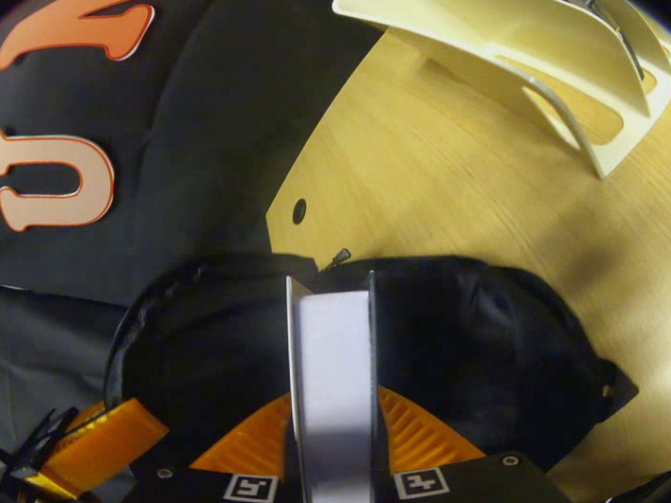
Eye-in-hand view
Q1. Estimate depth: pixel (515, 459). I need it in centimetres. Return JSON.
A1. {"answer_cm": 5.8}

Q2. Work out how far pixel (422, 93) is from the camera's viewpoint. I need it in centimetres. Return JSON.
A2. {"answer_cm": 34.2}

Q3. From the camera's point of view, which is nearer: pixel (515, 147) or pixel (100, 98)? Return JSON.
A3. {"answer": "pixel (515, 147)"}

Q4. Range to pixel (559, 264)? I need it in centimetres. Return JSON.
A4. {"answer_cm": 19.2}

Q5. Determine whether pixel (285, 247) is located at a distance greater than 83 cm from the camera. Return JSON.
A5. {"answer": false}

Q6. How far away does pixel (226, 214) sit from the point where this was shot? I need it in centimetres. Return JSON.
A6. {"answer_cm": 72.1}

